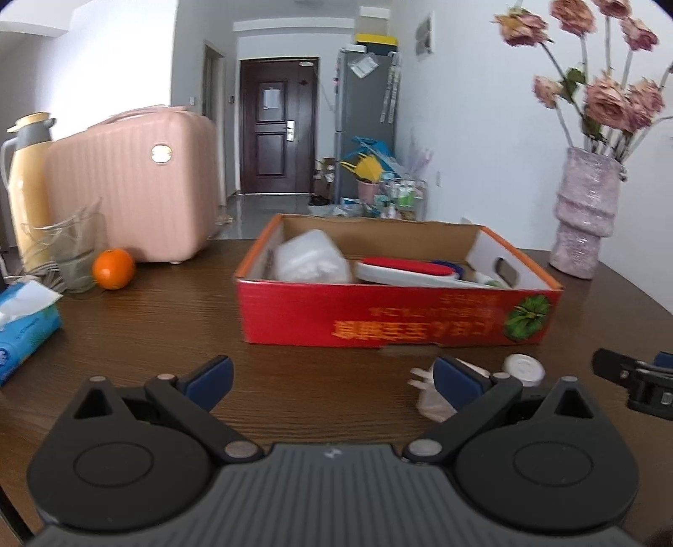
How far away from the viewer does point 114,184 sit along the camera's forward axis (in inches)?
14.37

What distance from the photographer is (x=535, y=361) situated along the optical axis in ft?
0.843

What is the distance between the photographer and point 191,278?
413 mm

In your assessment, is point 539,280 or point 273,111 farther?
point 273,111

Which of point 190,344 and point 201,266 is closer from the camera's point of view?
point 190,344

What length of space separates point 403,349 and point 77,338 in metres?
0.362

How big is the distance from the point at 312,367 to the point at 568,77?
0.533 meters

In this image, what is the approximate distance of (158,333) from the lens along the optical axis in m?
0.295

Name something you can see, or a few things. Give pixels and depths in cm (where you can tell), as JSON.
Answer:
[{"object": "clear plastic bag", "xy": [313, 259]}, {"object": "blue tissue pack", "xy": [23, 324]}, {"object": "white round disc", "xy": [524, 368], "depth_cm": 25.1}, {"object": "glass cup", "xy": [73, 256]}, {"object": "pink suitcase", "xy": [139, 197], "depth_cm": 38.3}, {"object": "dark wooden table", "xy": [160, 332], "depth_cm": 29.9}]

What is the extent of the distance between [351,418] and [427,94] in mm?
2207

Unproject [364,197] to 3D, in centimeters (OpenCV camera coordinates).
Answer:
(25.8, -72.7, 268.1)

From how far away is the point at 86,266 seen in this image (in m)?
0.359

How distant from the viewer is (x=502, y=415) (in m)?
0.075

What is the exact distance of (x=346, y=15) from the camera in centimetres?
308.1

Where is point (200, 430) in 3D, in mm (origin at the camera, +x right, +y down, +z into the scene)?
(-32, 36, 65)

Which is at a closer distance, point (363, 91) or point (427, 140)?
point (427, 140)

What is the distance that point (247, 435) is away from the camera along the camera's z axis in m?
0.199

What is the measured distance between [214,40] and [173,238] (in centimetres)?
372.0
